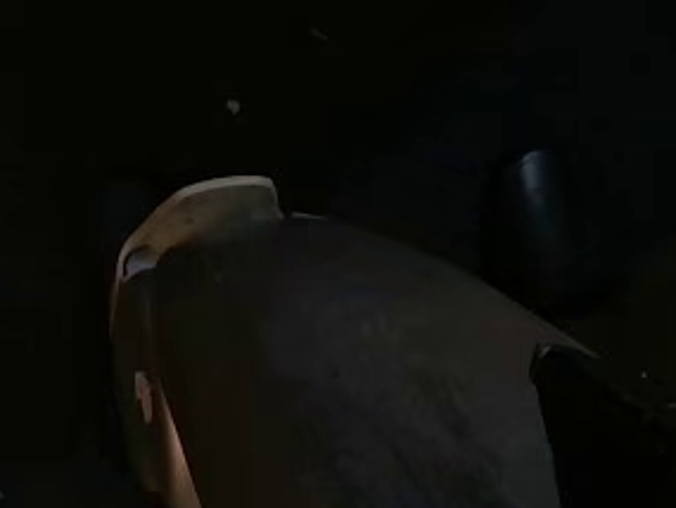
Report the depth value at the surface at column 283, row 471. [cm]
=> 13.4
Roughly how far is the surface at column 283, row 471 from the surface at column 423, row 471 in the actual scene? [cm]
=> 2.2
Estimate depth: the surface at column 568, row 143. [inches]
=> 27.4
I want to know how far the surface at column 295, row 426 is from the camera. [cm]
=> 14.0
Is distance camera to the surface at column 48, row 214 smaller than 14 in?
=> No.
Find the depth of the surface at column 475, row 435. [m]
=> 0.126
